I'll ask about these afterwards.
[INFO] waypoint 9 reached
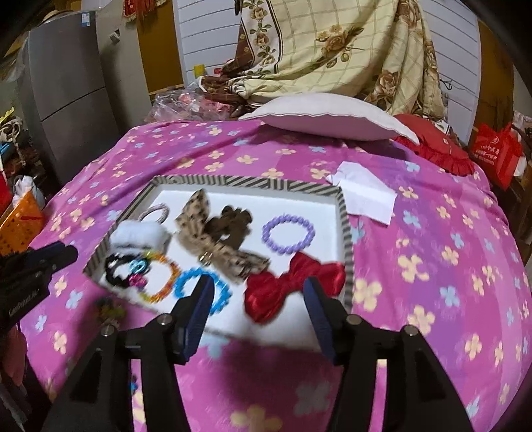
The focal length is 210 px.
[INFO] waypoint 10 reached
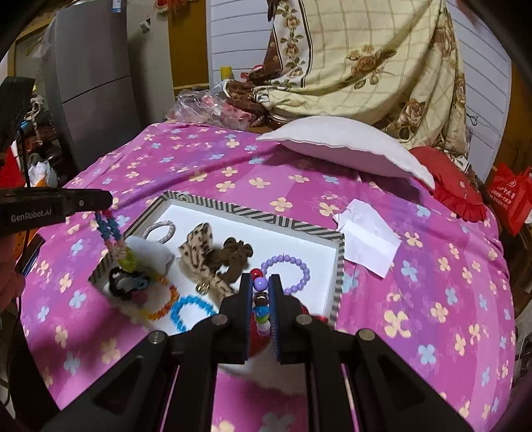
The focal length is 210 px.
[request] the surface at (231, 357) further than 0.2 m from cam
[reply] no
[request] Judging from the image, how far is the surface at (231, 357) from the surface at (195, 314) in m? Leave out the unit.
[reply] 0.195
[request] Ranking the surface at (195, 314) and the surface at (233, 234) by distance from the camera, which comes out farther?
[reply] surface at (233, 234)
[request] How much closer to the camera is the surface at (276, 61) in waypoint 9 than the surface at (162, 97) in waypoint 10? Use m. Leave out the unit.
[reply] 0.559
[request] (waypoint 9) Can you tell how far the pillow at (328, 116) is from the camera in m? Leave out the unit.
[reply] 0.374
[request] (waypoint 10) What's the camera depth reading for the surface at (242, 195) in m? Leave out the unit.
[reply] 0.404
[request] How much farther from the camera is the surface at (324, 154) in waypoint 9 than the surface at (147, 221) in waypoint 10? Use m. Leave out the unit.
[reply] 0.101
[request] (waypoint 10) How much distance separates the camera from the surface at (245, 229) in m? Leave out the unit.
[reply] 0.335
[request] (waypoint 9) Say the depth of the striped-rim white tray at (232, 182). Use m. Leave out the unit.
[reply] 0.319
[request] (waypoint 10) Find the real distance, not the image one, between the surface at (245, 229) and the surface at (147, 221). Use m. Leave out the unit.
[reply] 0.180
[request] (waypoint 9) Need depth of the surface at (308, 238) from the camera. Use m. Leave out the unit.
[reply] 0.257
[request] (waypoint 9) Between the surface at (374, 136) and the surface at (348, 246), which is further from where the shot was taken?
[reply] surface at (374, 136)
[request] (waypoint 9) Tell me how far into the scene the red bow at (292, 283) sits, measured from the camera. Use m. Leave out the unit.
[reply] 0.196
